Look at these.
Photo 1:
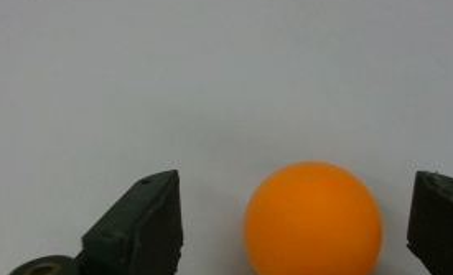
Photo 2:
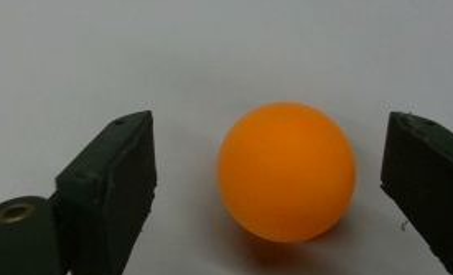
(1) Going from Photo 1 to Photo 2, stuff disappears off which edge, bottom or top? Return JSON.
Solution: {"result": "top"}
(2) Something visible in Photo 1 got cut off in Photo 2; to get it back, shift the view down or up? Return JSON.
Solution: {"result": "up"}
